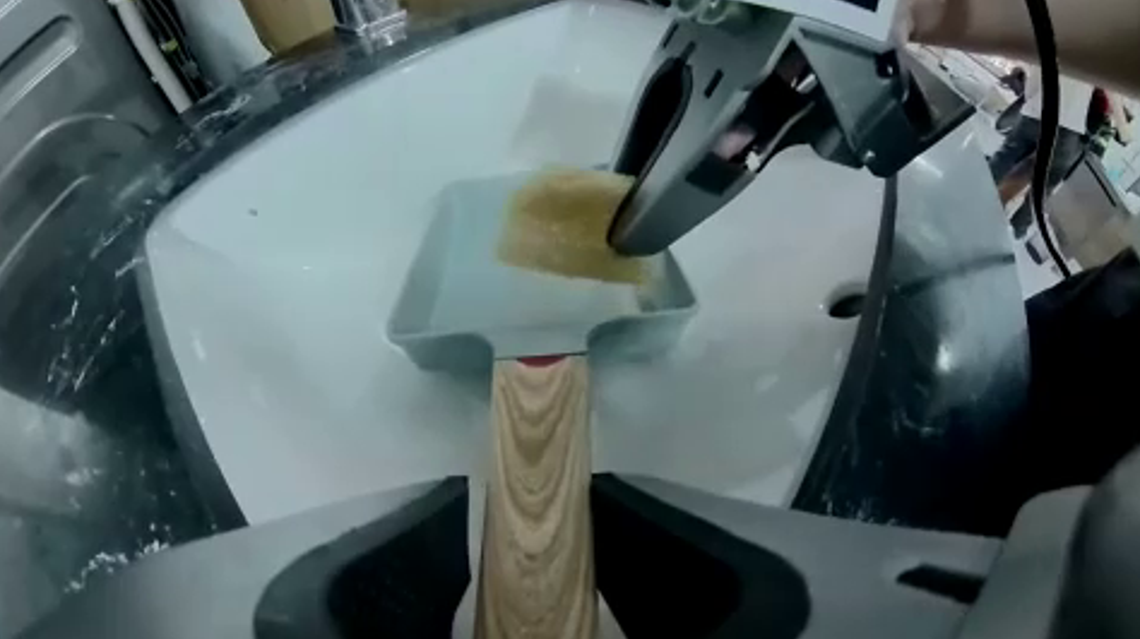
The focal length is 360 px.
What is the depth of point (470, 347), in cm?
17.8
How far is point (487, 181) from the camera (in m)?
0.329
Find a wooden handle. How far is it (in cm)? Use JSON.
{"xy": [535, 611], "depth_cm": 7.2}
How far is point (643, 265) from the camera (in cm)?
18.4
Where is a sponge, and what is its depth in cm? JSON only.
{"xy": [556, 222], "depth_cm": 17.2}
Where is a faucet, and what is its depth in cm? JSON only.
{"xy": [381, 13], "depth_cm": 22.8}
